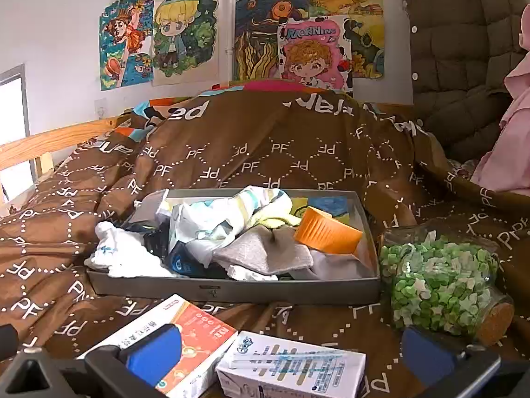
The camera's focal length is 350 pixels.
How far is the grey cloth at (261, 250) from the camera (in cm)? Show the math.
Actual size ≈ 10.2 cm
Opposite edges: (219, 250), (310, 250)
Apparent size = 310 - 219 = 91 px
Depth = focal length × actual size / apparent size = 350 × 10.2 / 91 = 39.2 cm
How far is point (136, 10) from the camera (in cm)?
102.4
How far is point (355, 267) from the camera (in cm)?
39.8
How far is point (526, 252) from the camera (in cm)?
34.8
